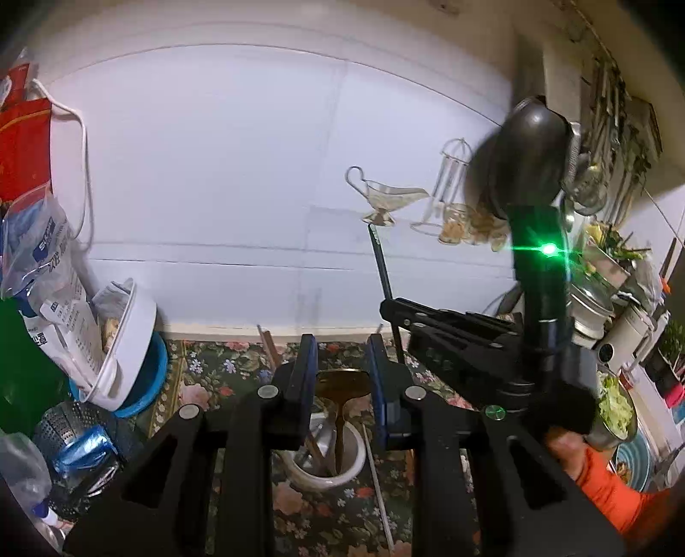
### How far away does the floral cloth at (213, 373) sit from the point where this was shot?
0.379 meters

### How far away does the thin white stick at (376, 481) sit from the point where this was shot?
0.289 meters

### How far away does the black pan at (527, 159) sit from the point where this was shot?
0.282 meters

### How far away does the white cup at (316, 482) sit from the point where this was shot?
0.209 meters

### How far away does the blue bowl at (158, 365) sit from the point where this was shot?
0.303 meters

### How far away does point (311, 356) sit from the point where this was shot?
0.104 meters

